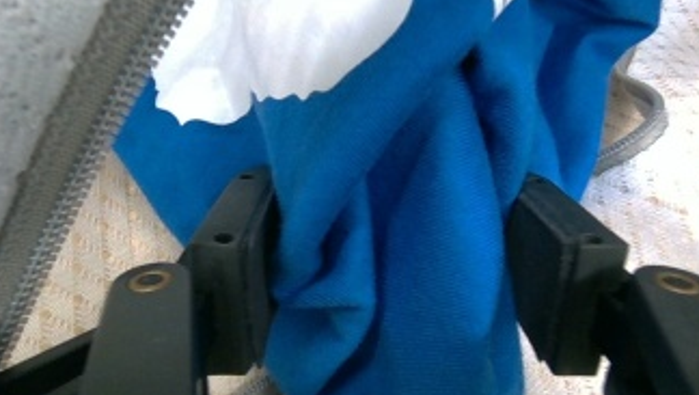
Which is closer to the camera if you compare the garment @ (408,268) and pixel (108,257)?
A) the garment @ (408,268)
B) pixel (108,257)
A) the garment @ (408,268)

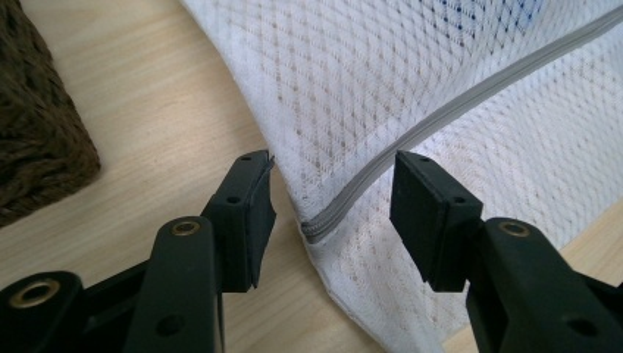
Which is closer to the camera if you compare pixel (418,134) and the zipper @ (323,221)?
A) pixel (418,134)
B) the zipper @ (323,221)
B) the zipper @ (323,221)

